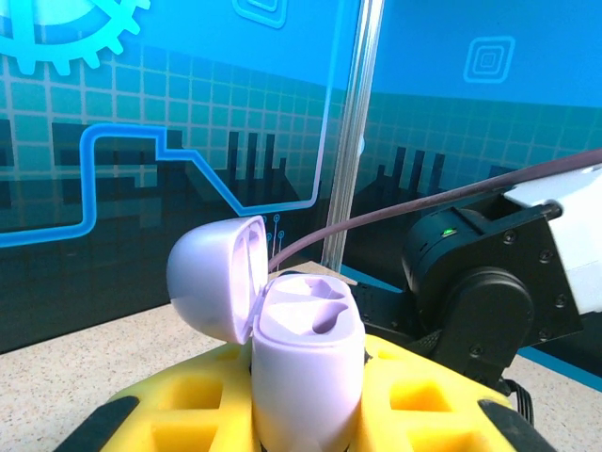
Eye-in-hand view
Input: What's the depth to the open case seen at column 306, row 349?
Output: 6.2 centimetres
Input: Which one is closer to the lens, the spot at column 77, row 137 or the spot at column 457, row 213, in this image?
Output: the spot at column 457, row 213
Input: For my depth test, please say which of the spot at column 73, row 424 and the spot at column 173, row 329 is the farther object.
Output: the spot at column 173, row 329
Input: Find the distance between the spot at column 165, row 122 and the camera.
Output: 54.4 centimetres
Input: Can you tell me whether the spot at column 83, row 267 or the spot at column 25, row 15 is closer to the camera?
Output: the spot at column 25, row 15
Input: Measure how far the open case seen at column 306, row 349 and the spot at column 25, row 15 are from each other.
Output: 51.8 centimetres
